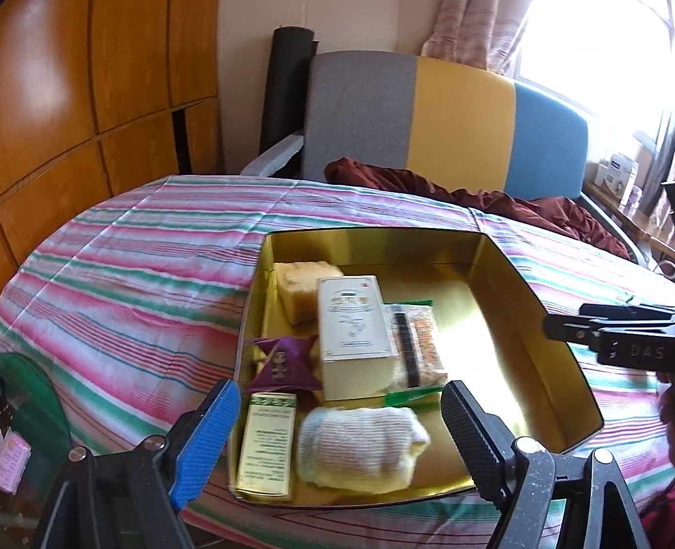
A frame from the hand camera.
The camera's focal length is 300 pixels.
| farther target (the surface at 433,214, the surface at 320,413) | The surface at 433,214 |
| farther item, the surface at 99,248 vs the surface at 175,99 | The surface at 175,99 |
| distance between the surface at 331,373 and the surface at 175,99 | 1.179 m |
| distance from camera to the surface at 383,370 | 0.200 m |
| lens-to-surface at 512,251 distance | 0.428 m |
